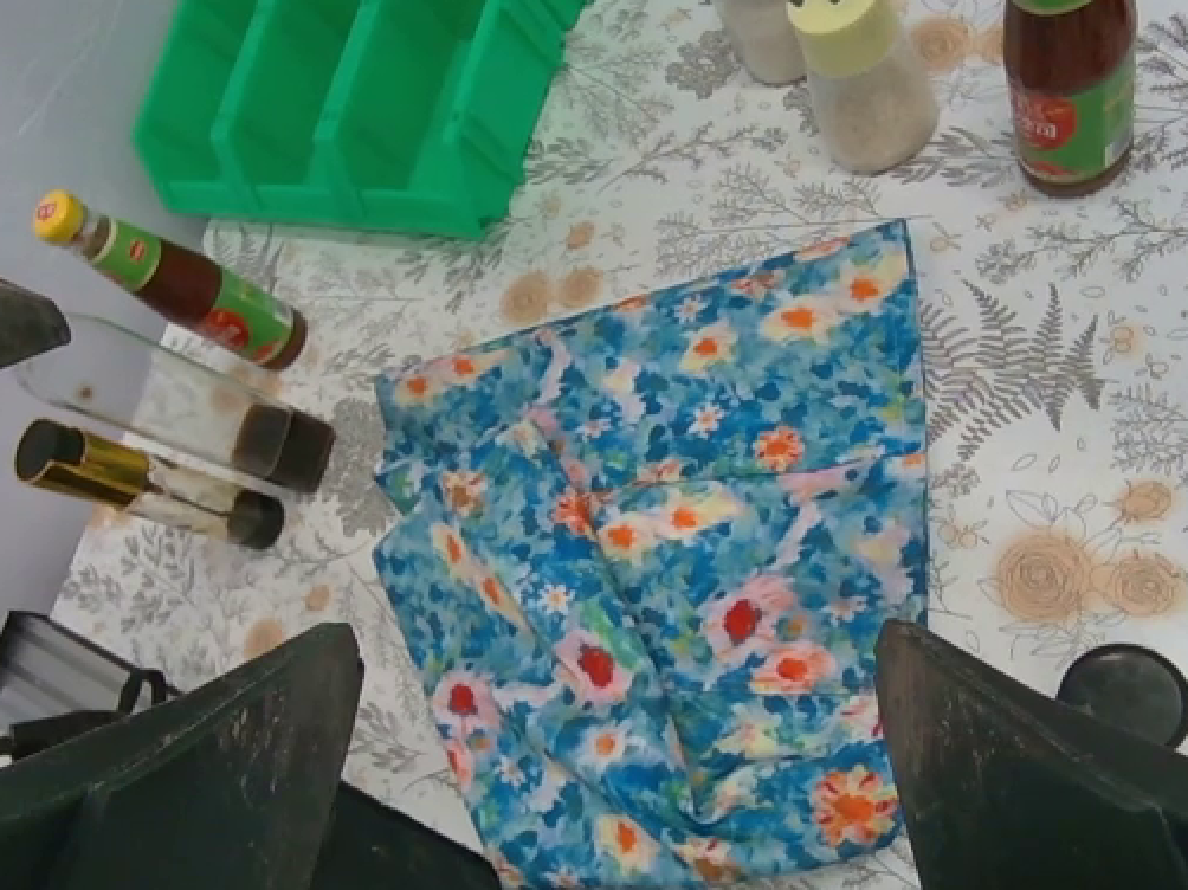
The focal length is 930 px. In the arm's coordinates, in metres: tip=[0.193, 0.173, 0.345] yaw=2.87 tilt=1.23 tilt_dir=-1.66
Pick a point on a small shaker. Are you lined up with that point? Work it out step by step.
Small shaker: at (867, 79)
Spot straight below the gripper: (956, 762)
Error right in the picture ≈ 0.004 m
Error up in the picture ≈ 0.328 m
Picture right, in the arm's axes = (cos(yaw), sin(yaw)) = (cos(2.87), sin(2.87)) = (-0.963, 0.268)
Picture up, in the arm's axes = (-sin(yaw), cos(yaw)) = (-0.268, -0.963)
Move = error right × picture right + error up × picture up = 0.004 × (-0.963, 0.268) + 0.328 × (-0.268, -0.963) = (-0.092, -0.315) m
New position = tip + move = (0.193, 0.173) + (-0.092, -0.315) = (0.101, -0.142) m
Distance to move = √((-0.092)² + (-0.315)²) = 0.328 m
Lined up (within 0.02 m)? 0.328 ≥ 0.02, so no
